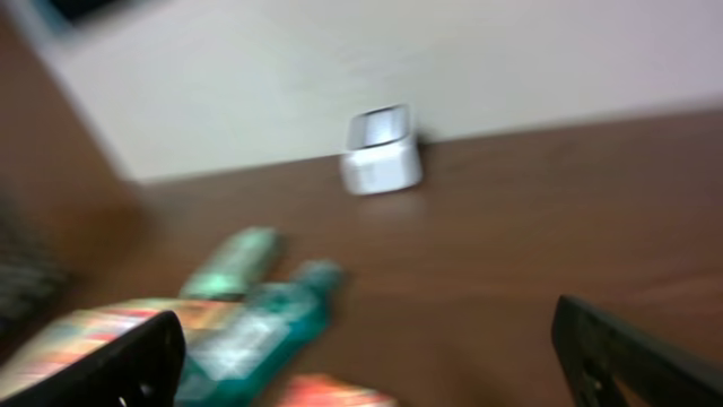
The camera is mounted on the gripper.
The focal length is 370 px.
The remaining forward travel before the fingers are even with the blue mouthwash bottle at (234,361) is 5.6 inches.
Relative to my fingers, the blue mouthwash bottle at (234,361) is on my left.
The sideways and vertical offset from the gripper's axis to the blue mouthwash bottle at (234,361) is 4.0 inches left and 6.6 inches down.
